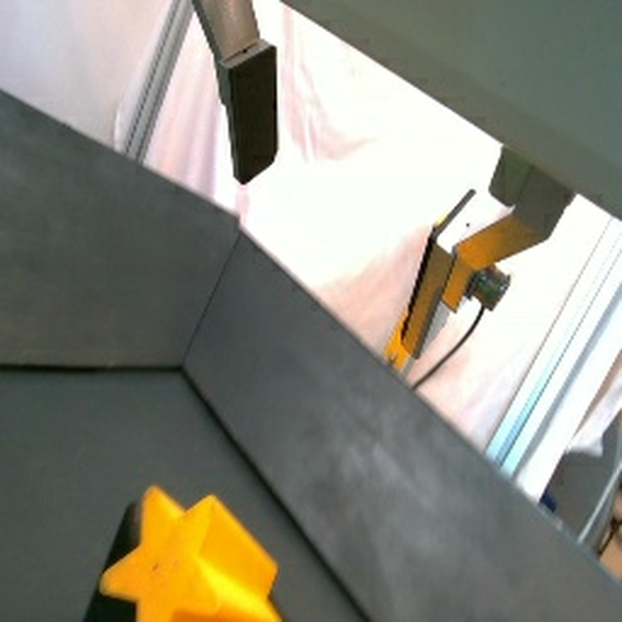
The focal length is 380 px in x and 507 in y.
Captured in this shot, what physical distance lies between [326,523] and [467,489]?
166mm

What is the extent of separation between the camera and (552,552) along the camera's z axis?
1.316 ft

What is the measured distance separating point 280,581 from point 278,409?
0.544 ft

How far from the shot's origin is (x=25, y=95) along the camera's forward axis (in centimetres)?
80.4

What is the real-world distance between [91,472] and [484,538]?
1.300 ft

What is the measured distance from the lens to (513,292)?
0.542 meters

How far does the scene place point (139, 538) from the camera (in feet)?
0.720

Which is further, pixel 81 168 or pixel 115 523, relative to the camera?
pixel 81 168

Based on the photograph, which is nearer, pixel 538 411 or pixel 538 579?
pixel 538 579

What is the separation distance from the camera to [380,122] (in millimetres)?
679

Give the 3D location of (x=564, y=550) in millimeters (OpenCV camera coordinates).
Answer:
(279, 190, 403)

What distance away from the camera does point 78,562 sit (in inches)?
10.40

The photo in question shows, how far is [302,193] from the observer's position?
2.426 feet

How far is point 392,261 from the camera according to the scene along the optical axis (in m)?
0.622

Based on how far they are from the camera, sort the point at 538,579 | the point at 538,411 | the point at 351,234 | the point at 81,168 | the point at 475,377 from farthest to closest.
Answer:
the point at 351,234
the point at 475,377
the point at 538,411
the point at 81,168
the point at 538,579

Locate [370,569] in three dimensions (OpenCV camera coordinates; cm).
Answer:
(7.0, 20.0, 39.3)

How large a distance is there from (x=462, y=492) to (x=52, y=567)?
1.300 ft

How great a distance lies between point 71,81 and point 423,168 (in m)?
0.791

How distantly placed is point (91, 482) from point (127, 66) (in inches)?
34.24

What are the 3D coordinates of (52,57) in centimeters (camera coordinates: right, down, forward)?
(-54.3, -41.6, 81.4)

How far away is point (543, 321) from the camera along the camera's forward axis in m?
0.520

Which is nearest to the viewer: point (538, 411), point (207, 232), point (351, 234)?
point (538, 411)

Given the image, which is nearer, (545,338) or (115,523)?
(115,523)
